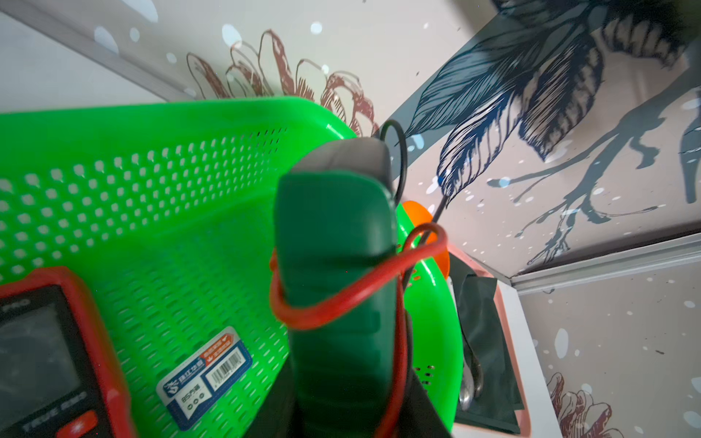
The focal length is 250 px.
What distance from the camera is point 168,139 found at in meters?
0.13

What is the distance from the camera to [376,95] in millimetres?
300

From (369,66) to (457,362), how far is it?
0.949 ft

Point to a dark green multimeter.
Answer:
(333, 243)

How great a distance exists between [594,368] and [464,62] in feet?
2.35

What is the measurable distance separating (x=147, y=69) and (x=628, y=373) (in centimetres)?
96.7

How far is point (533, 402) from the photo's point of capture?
0.49 metres

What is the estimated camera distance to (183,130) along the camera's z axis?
5.46 inches

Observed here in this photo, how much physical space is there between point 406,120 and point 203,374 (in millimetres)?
326

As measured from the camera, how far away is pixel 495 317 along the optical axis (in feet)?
1.57

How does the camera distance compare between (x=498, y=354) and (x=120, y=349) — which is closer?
(x=120, y=349)

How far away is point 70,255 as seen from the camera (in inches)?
5.56

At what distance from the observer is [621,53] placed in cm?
26.4

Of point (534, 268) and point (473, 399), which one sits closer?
point (473, 399)

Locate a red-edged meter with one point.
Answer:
(46, 341)

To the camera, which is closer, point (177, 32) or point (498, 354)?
point (177, 32)

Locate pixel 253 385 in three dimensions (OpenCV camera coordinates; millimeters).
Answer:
(-72, 125, 190)

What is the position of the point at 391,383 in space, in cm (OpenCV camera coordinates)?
(1.1, 3.9, 6.1)

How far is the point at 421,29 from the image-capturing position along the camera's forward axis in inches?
9.66
